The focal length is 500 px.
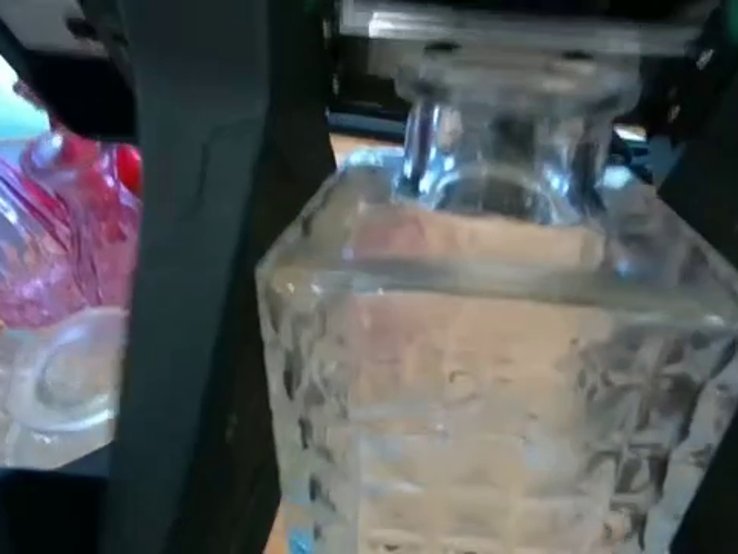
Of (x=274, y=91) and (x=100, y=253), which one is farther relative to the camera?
(x=100, y=253)

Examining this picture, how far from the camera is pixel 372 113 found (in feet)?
0.28

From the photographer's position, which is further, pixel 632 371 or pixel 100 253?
pixel 100 253

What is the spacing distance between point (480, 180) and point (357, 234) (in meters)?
0.02

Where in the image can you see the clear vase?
(509, 383)

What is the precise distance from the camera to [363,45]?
2.99 inches

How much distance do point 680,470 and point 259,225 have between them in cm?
6.2

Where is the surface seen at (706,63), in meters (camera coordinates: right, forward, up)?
(0.050, 0.070, 0.032)

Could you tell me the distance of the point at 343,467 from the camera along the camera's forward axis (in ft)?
0.20

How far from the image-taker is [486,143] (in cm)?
6.9

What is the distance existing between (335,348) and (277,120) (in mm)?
29

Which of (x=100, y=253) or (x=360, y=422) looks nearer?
(x=360, y=422)

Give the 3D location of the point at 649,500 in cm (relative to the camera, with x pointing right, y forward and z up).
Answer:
(3.7, 6.2, -2.9)

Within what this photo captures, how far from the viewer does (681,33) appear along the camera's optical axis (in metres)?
0.07

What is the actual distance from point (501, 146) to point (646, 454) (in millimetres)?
45

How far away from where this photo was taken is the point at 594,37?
6.6 centimetres

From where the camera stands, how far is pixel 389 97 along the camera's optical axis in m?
0.08

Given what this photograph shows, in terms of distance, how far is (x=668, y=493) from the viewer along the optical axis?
0.06m
